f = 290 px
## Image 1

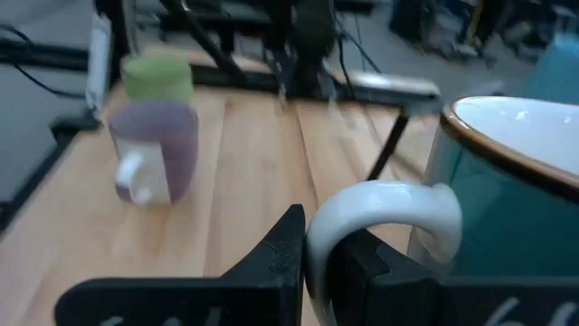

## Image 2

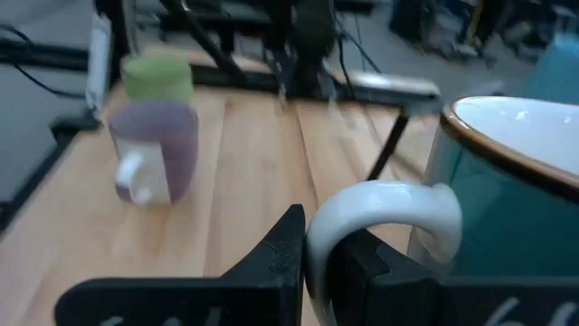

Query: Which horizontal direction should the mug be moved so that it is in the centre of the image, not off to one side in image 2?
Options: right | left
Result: right
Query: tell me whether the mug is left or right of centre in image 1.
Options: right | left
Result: left
